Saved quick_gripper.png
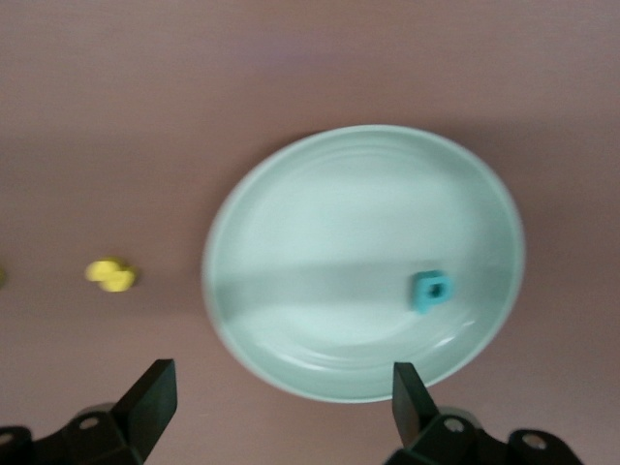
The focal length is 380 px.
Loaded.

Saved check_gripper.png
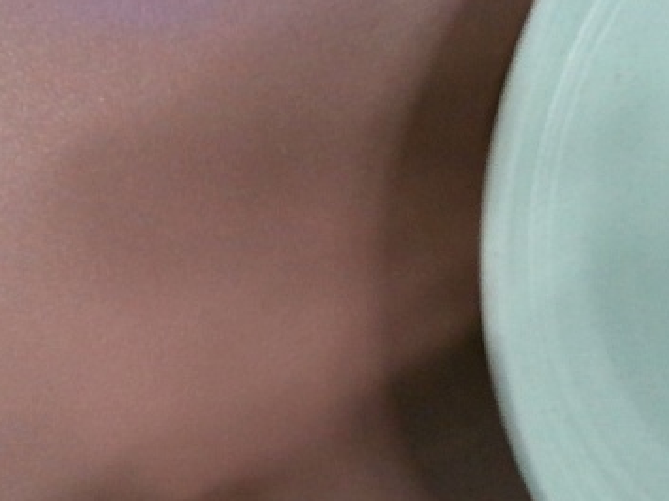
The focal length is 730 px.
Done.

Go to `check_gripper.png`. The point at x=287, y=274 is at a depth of 0.144 metres.
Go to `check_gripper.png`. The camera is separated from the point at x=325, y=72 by 0.141 metres.
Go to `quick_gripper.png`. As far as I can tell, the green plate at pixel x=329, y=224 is 0.245 metres from the camera.
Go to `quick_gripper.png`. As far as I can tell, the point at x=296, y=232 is 0.246 metres from the camera.
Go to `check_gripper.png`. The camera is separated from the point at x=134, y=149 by 0.136 metres.
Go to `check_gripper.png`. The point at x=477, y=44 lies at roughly 0.145 metres from the camera.
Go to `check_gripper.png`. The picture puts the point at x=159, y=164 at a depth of 0.137 metres.
